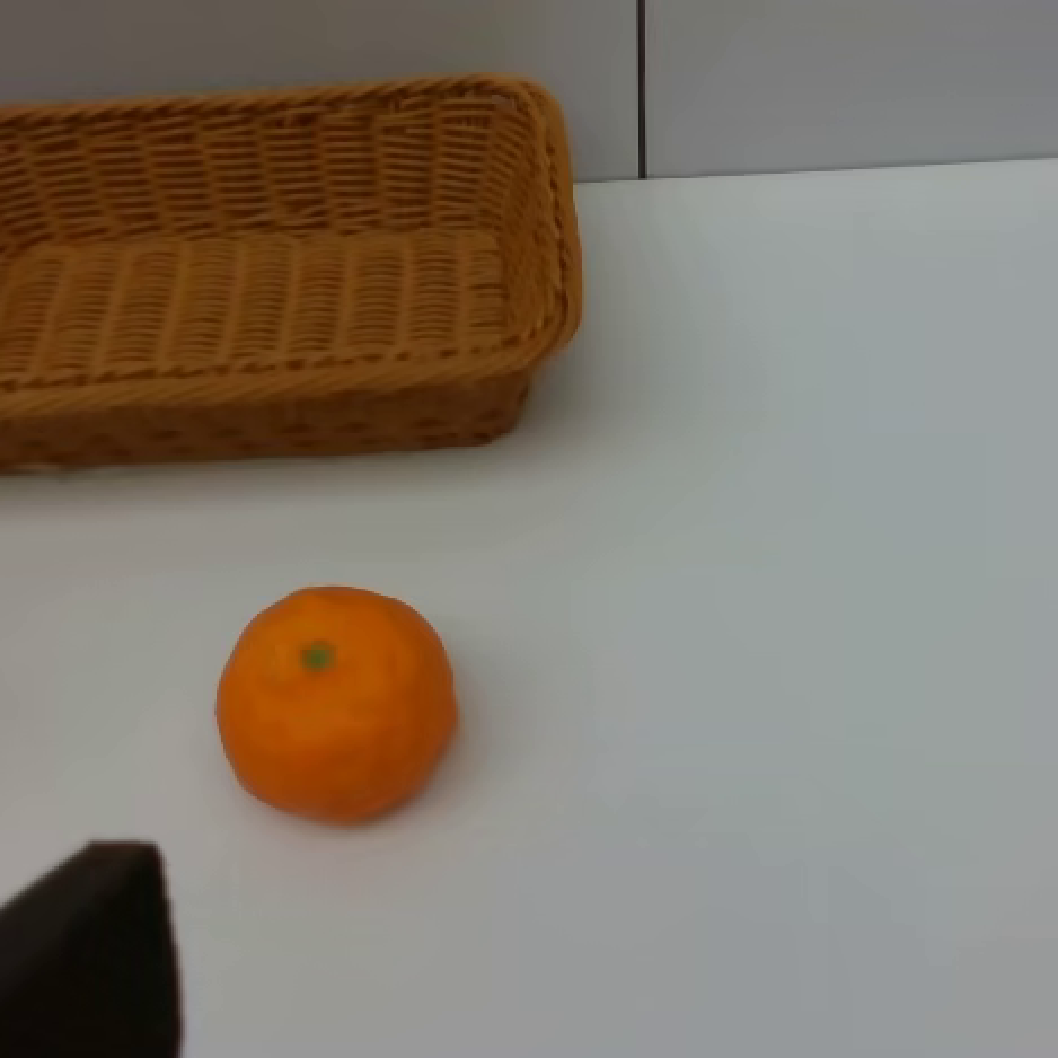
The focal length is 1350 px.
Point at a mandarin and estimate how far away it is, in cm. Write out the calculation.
Pixel: (337, 702)
Edge pixels: (296, 815), (378, 595)
Apparent span = √((378 - 296)² + (815 - 595)²) = 235 px
Actual span ≈ 7.2 cm
Depth = focal length · actual span / apparent span = 1350 · 7.2 / 235 = 41.4 cm
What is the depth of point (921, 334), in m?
0.598
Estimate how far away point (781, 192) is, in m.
0.680
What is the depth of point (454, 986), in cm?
39.6
